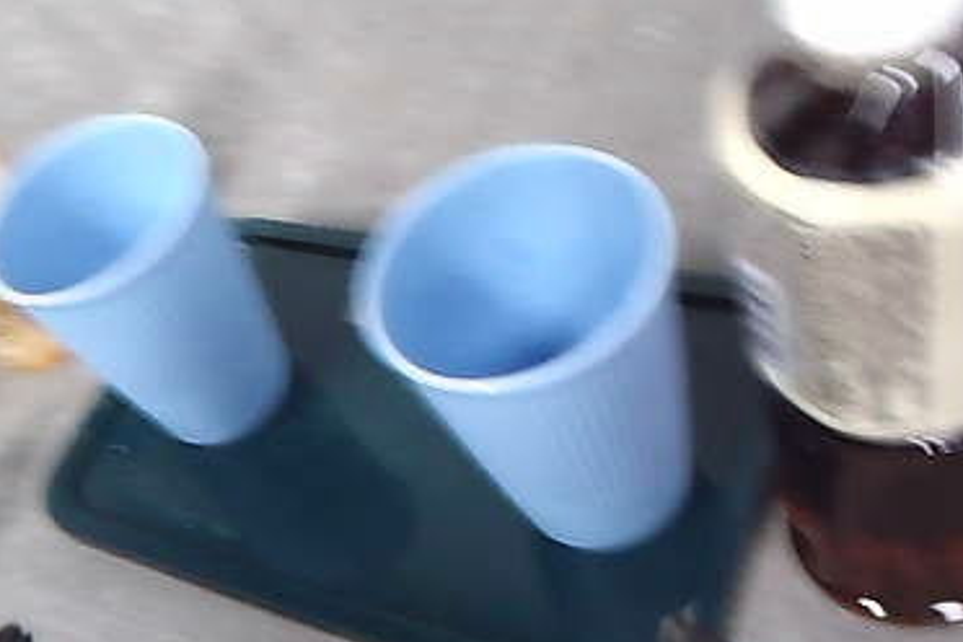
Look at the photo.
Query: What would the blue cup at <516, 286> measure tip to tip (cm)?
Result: around 11.2cm
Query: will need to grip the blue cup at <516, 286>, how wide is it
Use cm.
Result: around 7.6cm
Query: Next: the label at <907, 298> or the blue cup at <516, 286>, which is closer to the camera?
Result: the label
